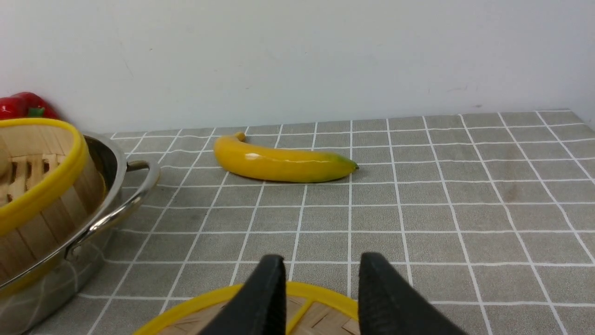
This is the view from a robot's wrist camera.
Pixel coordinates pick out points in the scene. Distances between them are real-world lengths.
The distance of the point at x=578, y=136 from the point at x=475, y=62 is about 5.6 in.
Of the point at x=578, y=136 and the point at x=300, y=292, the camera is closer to the point at x=300, y=292.
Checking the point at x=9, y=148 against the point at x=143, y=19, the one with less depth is the point at x=9, y=148.
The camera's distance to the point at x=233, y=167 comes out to 18.3 in.
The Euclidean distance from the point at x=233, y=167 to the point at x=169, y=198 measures 3.0 in.
